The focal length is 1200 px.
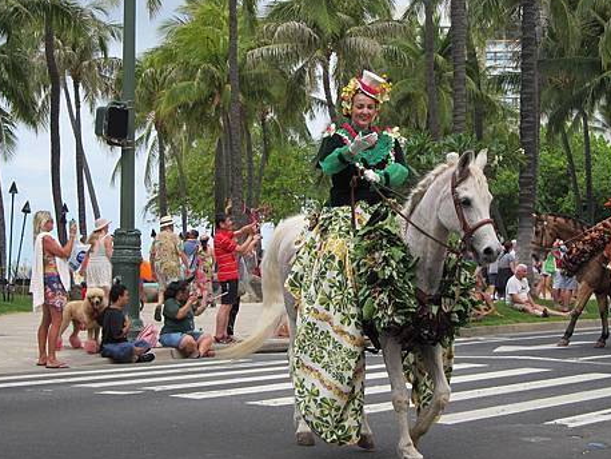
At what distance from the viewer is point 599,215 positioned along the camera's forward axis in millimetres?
74774

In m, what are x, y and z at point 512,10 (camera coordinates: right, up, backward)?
(7.70, 8.15, -44.52)

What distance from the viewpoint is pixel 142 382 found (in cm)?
1357

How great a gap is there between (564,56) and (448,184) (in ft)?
151

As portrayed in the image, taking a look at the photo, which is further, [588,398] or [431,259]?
[588,398]

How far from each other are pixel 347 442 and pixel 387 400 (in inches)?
144

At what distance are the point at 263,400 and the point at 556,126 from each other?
44.2m

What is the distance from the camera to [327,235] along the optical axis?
8.65 metres

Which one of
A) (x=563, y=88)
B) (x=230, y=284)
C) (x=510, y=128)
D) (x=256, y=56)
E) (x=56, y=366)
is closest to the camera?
(x=56, y=366)

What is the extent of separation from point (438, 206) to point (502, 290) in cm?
2627

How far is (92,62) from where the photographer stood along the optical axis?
59732 millimetres

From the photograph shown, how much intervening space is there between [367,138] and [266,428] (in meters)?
2.94

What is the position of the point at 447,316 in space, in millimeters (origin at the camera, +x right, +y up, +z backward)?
(974, -599, -8209)

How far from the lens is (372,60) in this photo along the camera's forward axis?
4685 cm

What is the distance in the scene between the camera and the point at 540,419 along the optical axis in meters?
10.7

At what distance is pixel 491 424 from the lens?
33.8 ft

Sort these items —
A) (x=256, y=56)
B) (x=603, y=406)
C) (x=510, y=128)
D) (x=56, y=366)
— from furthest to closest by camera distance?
(x=510, y=128)
(x=256, y=56)
(x=56, y=366)
(x=603, y=406)

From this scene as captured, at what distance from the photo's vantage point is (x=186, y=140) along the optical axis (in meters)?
62.9

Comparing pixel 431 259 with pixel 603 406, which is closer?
pixel 431 259

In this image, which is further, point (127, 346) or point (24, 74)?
point (24, 74)

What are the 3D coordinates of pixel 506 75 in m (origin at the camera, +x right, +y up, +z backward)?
(9.13, 7.01, -54.52)

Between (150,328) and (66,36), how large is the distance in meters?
29.7

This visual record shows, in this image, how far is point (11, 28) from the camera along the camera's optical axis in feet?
144
